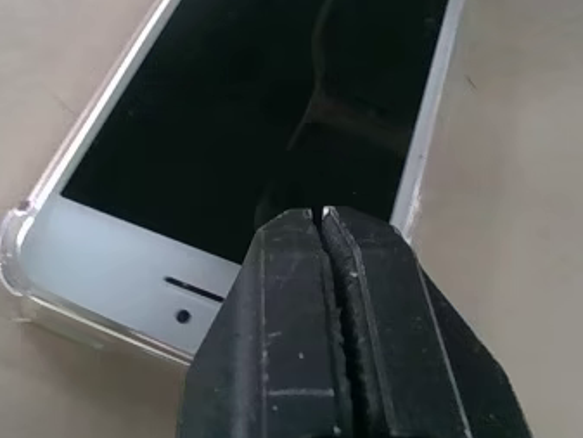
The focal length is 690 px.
Comparing how far pixel (348, 26) and pixel (230, 199) are from the camera, the farther is pixel (348, 26).
Looking through the camera, pixel (177, 167) is about 10.6 cm away.
In camera coordinates, pixel (497, 186) has a depth of 11.7 cm.
Relative to the camera, pixel (156, 355) sits at a depth of 9.1 cm.
The depth of pixel (165, 189) is 10.4 cm.
